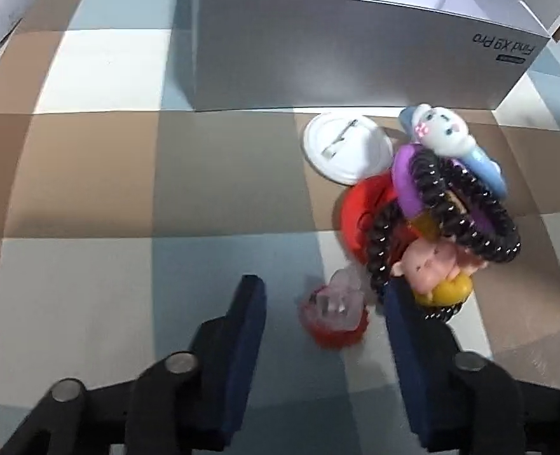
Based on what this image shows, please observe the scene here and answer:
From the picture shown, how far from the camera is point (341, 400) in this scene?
0.405ft

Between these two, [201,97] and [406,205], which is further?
[201,97]

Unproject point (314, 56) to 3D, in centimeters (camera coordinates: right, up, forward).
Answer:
(1.3, 7.0, 15.0)

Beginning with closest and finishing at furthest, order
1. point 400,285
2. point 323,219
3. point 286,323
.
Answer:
1. point 400,285
2. point 286,323
3. point 323,219

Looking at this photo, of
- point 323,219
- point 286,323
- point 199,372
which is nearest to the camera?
point 199,372

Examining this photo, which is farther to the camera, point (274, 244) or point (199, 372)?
point (274, 244)

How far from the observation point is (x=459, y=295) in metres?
0.125

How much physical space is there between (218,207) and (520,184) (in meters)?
0.157

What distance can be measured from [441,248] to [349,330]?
0.137ft

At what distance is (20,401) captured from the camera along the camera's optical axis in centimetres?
10.3

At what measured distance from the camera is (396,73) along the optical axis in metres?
0.167

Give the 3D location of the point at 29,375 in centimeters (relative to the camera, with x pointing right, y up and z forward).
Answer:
(-8.7, -5.2, 10.8)

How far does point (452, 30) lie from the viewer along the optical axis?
144mm

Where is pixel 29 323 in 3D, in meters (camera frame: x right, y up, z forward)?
(-0.089, -0.035, 0.115)

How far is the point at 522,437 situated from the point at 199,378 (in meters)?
0.064

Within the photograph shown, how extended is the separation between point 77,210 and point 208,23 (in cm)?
8.5

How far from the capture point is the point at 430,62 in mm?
163

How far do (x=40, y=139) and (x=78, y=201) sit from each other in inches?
1.55

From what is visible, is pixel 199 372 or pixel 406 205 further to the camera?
pixel 406 205

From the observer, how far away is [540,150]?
0.654 feet

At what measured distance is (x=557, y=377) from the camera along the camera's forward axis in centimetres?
13.5

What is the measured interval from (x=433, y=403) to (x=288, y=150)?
0.401ft

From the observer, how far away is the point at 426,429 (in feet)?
0.213
